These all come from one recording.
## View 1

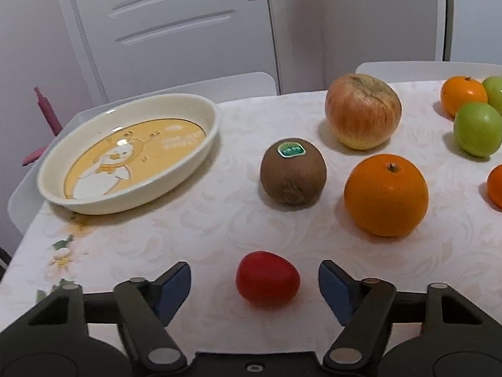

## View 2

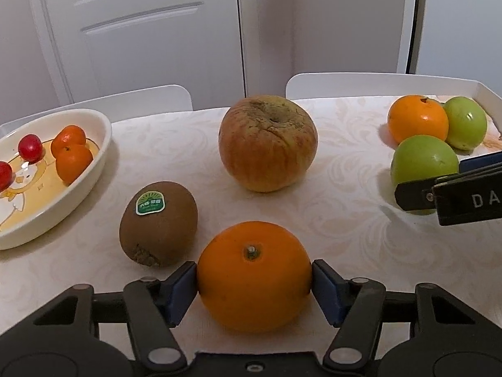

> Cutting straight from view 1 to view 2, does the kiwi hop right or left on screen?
Left
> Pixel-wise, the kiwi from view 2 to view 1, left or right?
Right
